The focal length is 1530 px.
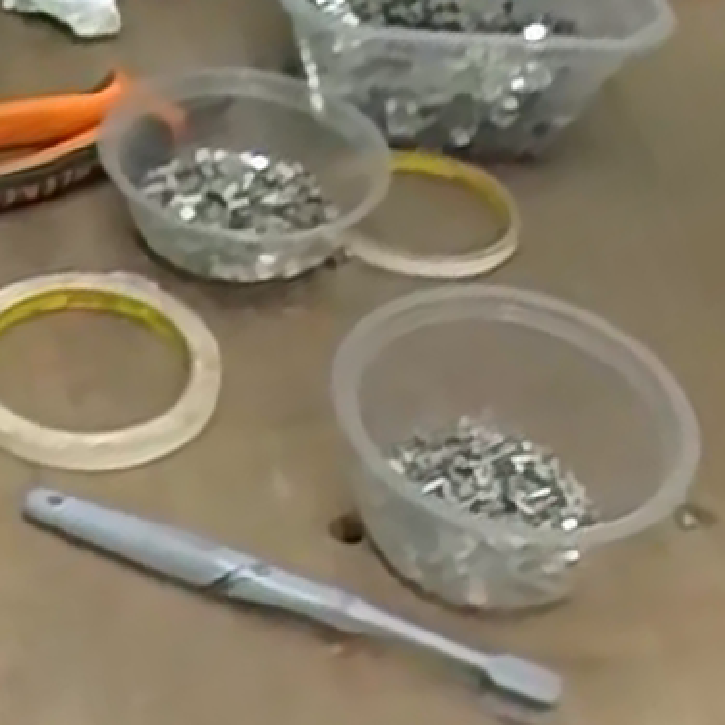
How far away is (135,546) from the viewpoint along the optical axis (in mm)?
491

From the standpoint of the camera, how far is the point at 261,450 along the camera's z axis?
1.761 feet

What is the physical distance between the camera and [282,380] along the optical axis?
563 millimetres

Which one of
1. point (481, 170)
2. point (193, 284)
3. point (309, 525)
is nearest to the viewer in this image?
point (309, 525)

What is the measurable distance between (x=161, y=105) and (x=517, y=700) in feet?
0.993

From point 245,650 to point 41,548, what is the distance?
7.6 centimetres

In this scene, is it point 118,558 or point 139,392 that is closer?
point 118,558

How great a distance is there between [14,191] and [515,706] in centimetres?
28.8

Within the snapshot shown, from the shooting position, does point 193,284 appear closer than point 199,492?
No

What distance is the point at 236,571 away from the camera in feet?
1.580

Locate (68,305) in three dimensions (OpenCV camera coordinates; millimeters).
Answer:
(-112, -22, 576)

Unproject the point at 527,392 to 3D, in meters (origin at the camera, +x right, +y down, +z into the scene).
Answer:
(0.060, 0.011, 0.570)

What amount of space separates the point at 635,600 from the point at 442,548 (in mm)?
71

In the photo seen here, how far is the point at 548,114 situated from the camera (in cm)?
67.8

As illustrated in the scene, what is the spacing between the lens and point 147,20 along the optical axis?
0.771 metres

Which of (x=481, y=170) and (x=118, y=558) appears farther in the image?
(x=481, y=170)

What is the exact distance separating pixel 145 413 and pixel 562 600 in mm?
157

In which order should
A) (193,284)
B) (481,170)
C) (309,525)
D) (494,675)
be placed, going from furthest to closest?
(481,170) > (193,284) > (309,525) > (494,675)

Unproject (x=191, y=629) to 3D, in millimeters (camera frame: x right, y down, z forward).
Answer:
(-54, 84, 478)

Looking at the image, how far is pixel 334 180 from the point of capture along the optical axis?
65.2cm

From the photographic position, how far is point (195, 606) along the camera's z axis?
1.588 ft

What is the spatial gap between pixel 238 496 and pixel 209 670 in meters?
0.078

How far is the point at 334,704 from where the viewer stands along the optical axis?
469 millimetres
